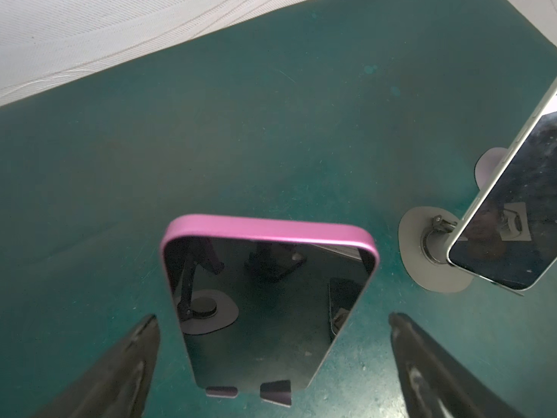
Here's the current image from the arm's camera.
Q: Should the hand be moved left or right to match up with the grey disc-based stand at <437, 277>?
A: right
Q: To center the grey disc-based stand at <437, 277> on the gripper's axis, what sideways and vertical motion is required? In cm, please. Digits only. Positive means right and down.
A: (16.2, 10.2)
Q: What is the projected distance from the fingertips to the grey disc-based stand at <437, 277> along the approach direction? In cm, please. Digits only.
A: 12.7
